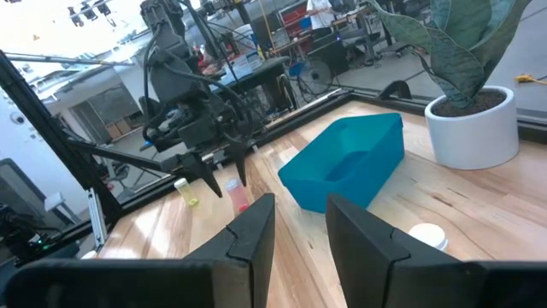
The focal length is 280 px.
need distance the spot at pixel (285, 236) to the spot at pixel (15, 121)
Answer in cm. ~400.2 cm
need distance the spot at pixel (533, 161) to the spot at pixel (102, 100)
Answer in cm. ~410.3 cm
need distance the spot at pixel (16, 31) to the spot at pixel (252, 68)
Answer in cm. ~355.5 cm
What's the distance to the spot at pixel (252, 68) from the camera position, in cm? ~141.5 cm
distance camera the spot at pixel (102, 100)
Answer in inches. ~137.9 in
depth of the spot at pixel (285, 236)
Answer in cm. ~38.8 cm
